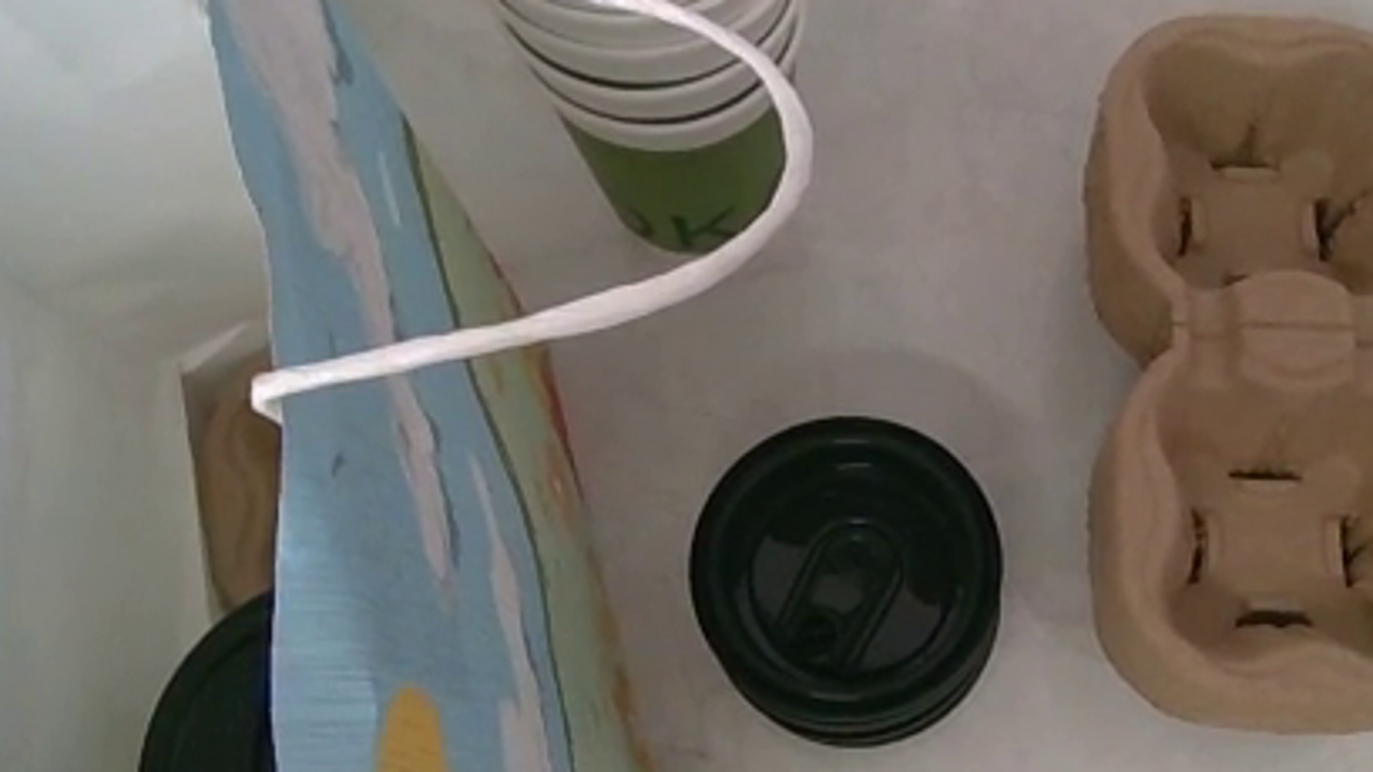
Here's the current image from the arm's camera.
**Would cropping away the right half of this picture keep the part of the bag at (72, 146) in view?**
yes

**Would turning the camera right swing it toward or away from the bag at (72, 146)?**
away from

